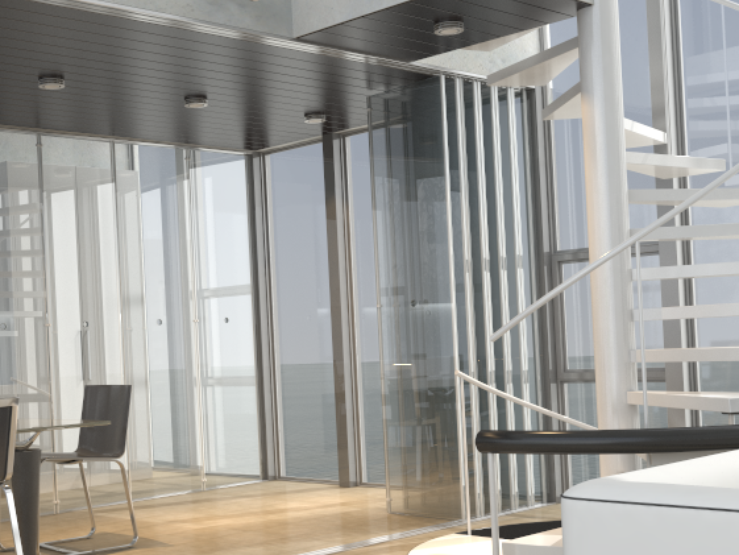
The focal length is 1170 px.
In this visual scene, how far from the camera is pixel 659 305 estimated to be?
23.8 ft

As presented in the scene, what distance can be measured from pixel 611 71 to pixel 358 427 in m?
3.90

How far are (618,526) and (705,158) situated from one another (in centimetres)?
394

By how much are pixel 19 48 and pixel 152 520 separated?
3213mm

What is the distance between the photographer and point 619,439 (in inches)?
188

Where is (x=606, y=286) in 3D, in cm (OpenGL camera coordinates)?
(115, -5, -585)

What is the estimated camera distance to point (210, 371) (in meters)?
9.07

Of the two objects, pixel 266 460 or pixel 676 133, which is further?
pixel 266 460

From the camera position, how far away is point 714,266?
5793mm

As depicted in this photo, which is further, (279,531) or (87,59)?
(279,531)

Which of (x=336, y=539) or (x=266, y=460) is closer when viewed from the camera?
(x=336, y=539)

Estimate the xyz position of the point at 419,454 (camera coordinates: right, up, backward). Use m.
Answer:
(0.31, -1.09, -7.23)

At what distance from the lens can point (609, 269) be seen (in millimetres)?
5850

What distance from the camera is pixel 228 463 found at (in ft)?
30.0

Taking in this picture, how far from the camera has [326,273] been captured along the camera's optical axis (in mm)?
9158

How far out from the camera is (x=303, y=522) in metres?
7.18

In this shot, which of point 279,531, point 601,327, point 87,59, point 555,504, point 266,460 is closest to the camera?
point 601,327

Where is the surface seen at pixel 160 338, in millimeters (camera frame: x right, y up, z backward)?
(-1587, -458, -8751)

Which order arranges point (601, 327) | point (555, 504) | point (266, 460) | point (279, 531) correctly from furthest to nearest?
point (266, 460) → point (555, 504) → point (279, 531) → point (601, 327)

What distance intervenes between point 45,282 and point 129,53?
2.41 meters

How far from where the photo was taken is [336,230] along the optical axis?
8927mm

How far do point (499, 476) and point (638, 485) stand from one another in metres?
4.31

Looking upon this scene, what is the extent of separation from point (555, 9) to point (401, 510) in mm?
3198
